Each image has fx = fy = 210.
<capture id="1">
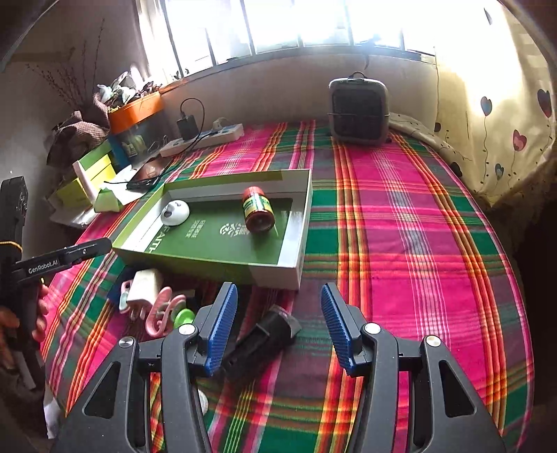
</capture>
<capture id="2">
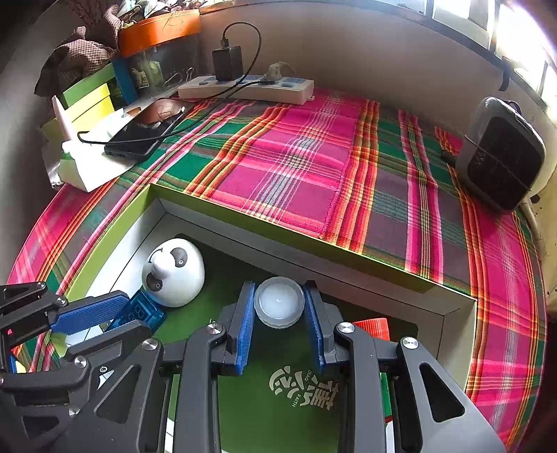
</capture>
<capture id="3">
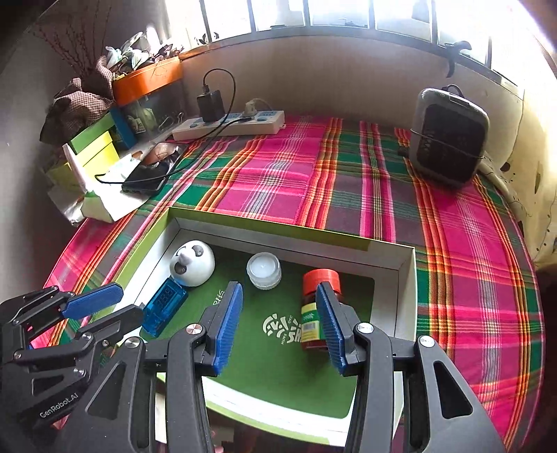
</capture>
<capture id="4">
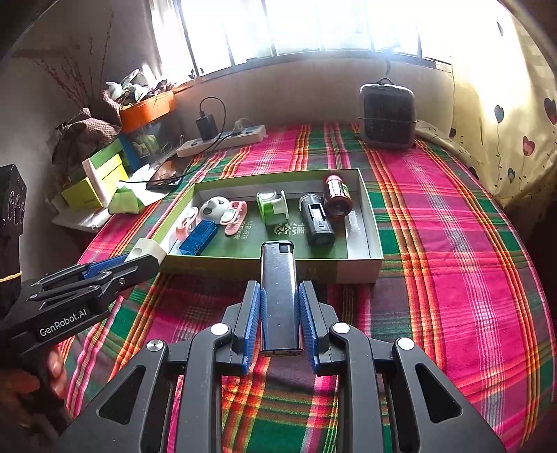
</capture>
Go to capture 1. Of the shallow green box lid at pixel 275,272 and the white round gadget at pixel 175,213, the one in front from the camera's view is the shallow green box lid.
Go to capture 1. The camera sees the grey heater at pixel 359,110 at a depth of 12.8 inches.
